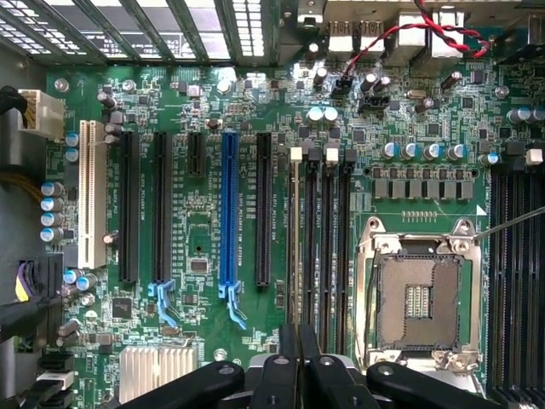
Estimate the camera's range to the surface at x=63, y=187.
approximately 206 mm
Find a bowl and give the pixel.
no bowl visible
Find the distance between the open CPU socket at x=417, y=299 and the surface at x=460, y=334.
approximately 35 mm
